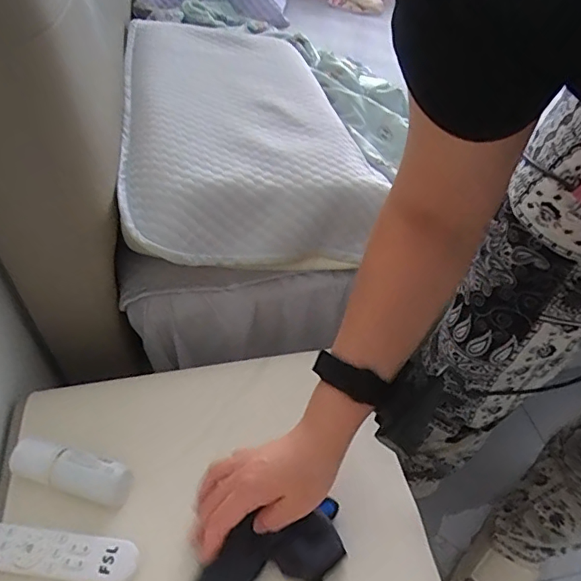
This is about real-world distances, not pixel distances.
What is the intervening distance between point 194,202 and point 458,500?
113.4 cm

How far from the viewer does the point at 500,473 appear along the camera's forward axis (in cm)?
133.3

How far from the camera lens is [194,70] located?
0.841 meters

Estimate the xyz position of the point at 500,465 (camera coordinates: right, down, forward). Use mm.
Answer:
(544, 454, 1331)

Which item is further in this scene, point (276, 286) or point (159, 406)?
point (276, 286)

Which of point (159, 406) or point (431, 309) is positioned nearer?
point (431, 309)

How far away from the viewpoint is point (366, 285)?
421 millimetres

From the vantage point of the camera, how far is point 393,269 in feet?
1.322

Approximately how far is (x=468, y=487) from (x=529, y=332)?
91.1cm

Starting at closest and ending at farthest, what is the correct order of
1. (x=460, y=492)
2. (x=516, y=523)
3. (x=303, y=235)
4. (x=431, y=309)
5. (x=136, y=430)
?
(x=431, y=309), (x=136, y=430), (x=303, y=235), (x=516, y=523), (x=460, y=492)

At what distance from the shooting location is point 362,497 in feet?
1.633

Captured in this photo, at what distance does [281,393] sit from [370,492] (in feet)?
0.561

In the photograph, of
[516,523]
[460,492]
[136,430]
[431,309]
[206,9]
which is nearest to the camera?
[431,309]

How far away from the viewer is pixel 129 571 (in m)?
0.447

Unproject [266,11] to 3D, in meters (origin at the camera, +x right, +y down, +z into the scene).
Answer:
(-0.059, -0.685, 1.250)

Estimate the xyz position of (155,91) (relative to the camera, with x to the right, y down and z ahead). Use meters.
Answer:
(-0.205, -0.302, 0.772)

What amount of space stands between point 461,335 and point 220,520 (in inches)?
14.29

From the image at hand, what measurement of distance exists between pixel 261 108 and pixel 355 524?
22.82 inches

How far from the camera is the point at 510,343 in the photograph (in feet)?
1.964

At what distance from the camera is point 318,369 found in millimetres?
448

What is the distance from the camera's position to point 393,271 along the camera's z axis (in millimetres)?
403

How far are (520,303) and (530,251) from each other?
0.062 meters

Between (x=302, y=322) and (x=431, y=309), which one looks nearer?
(x=431, y=309)
